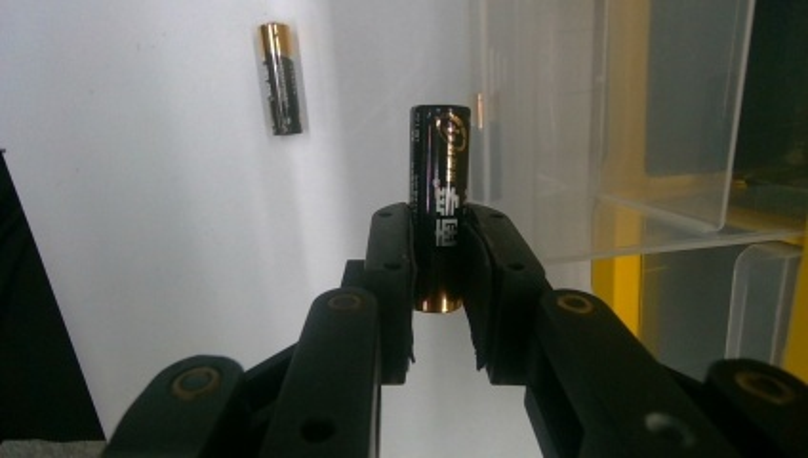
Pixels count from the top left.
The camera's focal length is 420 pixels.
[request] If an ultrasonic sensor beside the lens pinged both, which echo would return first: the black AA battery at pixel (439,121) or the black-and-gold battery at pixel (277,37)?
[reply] The black AA battery.
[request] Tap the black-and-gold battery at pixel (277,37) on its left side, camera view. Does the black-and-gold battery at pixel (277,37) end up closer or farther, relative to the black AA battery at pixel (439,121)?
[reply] Closer.
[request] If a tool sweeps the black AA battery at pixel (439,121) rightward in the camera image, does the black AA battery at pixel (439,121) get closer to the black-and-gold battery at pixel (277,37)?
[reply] No.
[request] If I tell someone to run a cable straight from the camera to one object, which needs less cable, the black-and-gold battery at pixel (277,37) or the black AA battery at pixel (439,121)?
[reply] The black AA battery.
